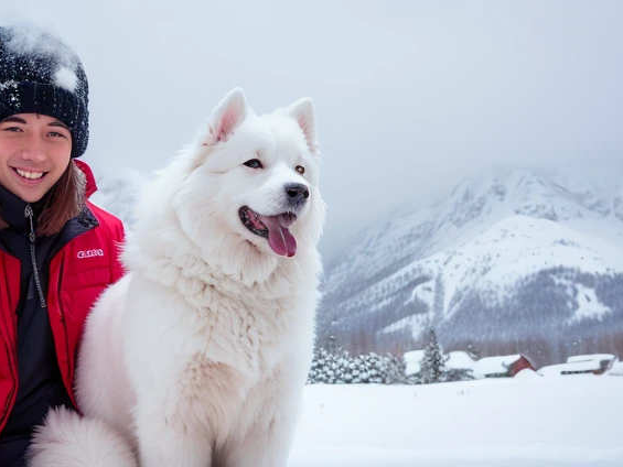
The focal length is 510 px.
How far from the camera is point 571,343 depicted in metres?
43.9

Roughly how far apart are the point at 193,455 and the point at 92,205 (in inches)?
77.3

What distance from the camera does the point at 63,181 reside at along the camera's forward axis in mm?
2755

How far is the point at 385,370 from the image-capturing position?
23.8 meters

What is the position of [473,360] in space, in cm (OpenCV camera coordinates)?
(1095, 863, 3478)

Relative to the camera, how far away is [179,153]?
291 cm

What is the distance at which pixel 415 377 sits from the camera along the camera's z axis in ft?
80.1

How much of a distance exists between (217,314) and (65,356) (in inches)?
39.5

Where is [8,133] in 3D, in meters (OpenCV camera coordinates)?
(-1.51, -0.50, 2.44)

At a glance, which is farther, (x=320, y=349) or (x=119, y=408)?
(x=320, y=349)

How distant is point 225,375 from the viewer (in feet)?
7.92

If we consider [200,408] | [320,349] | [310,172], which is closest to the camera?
[200,408]

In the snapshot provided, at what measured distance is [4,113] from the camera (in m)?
2.41

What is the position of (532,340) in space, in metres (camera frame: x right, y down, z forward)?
(18.84, 9.21, 44.18)

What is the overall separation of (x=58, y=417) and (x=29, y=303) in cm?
62

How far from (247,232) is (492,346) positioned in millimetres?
41801

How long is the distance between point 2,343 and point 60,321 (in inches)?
12.1

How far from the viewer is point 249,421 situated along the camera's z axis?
99.5 inches

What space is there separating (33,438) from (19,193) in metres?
1.25

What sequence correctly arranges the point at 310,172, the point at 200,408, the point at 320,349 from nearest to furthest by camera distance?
the point at 200,408, the point at 310,172, the point at 320,349

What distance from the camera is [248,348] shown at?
2.44 meters

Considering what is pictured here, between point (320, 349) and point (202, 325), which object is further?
point (320, 349)
